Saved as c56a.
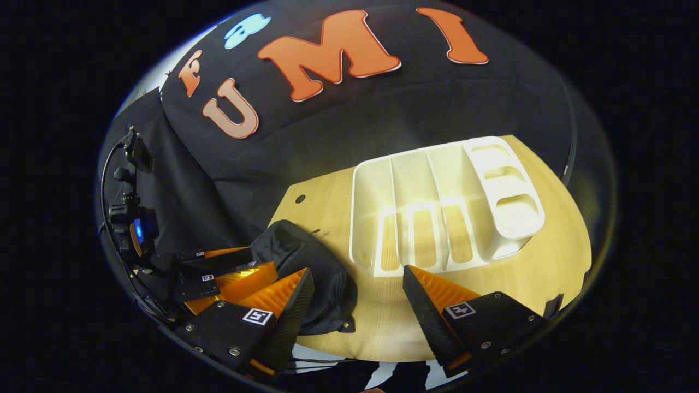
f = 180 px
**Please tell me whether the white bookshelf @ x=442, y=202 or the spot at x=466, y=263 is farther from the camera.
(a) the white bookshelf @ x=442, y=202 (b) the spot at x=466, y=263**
(a) the white bookshelf @ x=442, y=202

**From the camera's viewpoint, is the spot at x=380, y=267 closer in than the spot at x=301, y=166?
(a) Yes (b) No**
(a) Yes

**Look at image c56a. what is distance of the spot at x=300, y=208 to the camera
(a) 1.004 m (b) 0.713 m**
(b) 0.713 m

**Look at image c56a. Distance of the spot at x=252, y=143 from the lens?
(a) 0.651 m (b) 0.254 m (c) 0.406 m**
(a) 0.651 m

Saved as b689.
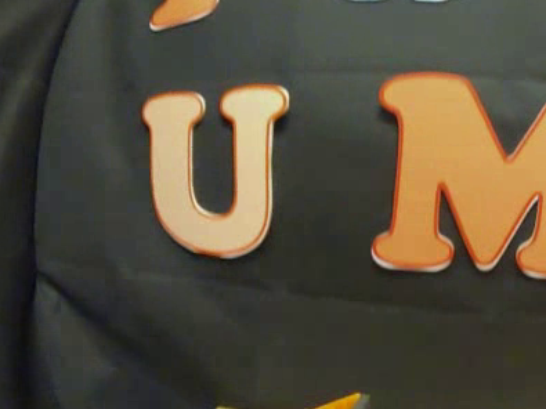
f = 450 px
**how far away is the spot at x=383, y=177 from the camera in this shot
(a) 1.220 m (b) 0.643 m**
(b) 0.643 m

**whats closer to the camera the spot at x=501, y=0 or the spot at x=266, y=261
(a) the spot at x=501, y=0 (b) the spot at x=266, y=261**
(a) the spot at x=501, y=0

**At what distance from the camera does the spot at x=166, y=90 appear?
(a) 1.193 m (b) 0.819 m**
(b) 0.819 m

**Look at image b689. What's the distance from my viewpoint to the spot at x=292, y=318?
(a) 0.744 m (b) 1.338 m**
(a) 0.744 m

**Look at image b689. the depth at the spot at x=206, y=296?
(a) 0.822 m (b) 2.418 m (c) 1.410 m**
(a) 0.822 m

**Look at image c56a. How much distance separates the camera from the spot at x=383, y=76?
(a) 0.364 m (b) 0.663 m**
(a) 0.364 m

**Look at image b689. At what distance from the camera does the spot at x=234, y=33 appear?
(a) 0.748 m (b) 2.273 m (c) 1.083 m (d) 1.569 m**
(a) 0.748 m

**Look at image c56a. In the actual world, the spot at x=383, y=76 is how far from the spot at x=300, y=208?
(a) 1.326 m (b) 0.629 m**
(b) 0.629 m

